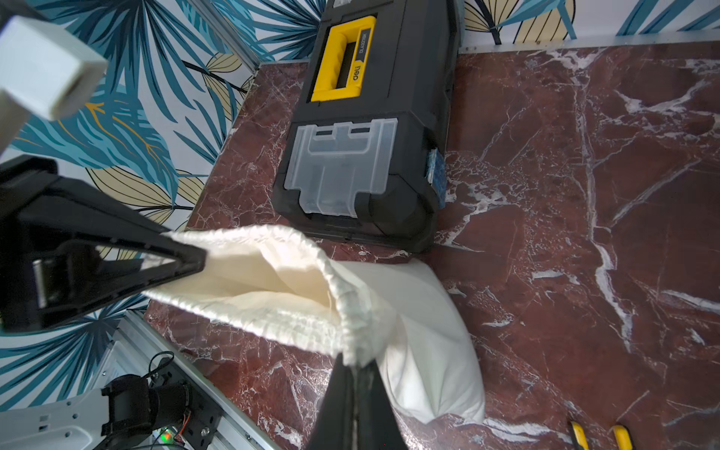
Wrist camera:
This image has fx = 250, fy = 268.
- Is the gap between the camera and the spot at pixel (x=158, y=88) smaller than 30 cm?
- no
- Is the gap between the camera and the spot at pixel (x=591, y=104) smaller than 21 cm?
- no
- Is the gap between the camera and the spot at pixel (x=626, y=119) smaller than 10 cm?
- no
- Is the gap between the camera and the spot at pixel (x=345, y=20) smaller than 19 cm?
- no
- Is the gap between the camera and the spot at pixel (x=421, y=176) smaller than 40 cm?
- yes
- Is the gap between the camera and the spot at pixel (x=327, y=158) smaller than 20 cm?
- no
